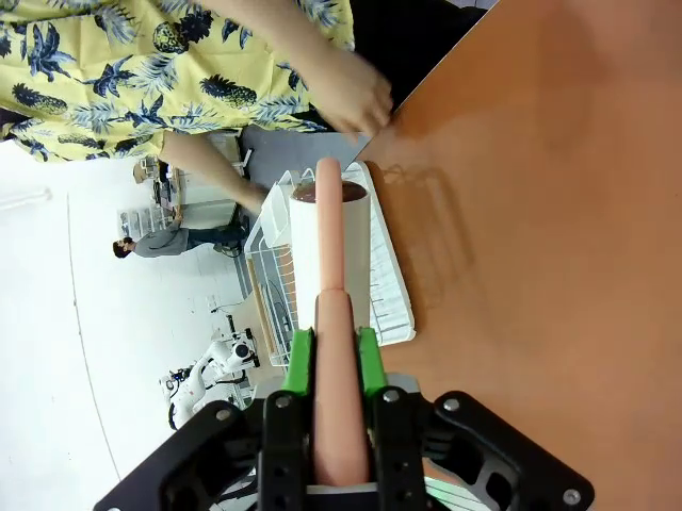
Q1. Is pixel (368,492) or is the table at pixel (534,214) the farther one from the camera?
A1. the table at pixel (534,214)

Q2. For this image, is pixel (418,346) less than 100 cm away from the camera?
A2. yes

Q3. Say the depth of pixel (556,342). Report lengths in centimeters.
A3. 36.2 cm

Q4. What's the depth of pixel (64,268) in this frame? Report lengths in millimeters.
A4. 4318 mm

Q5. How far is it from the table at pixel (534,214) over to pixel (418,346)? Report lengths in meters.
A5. 0.305 m

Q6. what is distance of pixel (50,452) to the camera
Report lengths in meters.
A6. 3.504 m

